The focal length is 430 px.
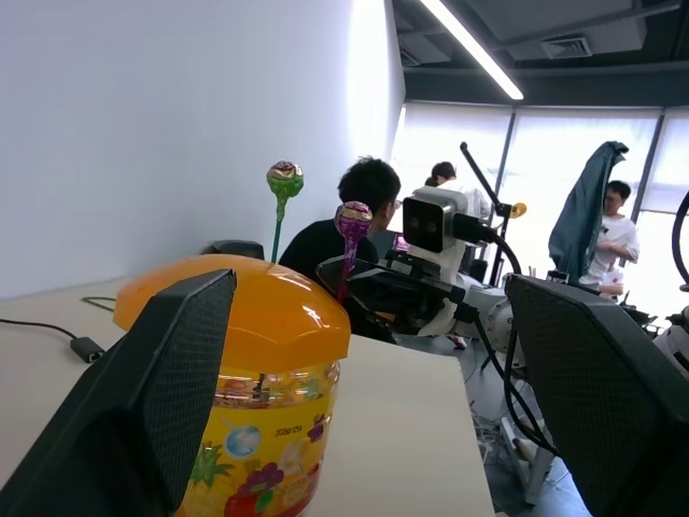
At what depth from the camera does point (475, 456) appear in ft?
1.690

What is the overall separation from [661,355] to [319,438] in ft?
0.689

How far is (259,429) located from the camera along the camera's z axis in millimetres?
213

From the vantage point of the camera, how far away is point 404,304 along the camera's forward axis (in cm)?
33.8

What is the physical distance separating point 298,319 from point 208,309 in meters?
0.139

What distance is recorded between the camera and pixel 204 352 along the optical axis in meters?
0.082

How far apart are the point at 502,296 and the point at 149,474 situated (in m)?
0.390

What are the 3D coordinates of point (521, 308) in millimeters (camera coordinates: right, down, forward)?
(41, 11, 98)

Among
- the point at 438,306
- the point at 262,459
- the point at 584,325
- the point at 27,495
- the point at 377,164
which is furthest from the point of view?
the point at 377,164

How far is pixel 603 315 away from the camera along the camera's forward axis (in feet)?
0.237

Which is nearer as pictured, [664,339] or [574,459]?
[574,459]

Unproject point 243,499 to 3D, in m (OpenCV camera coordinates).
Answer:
(-0.052, 0.125, 0.219)

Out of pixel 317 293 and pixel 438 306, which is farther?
pixel 438 306

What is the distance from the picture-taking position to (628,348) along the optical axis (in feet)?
0.216

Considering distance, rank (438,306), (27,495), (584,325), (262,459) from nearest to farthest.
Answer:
(27,495) < (584,325) < (262,459) < (438,306)

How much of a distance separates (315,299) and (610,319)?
0.600 feet

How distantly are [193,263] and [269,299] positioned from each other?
0.056 metres

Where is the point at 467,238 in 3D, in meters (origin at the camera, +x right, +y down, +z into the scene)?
(0.107, -0.018, 0.365)

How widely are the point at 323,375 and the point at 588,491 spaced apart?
175 mm

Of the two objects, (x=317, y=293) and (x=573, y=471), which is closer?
(x=573, y=471)

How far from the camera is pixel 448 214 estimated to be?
1.158 feet

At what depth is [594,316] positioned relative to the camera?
2.83 inches

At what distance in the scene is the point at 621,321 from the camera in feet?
0.234
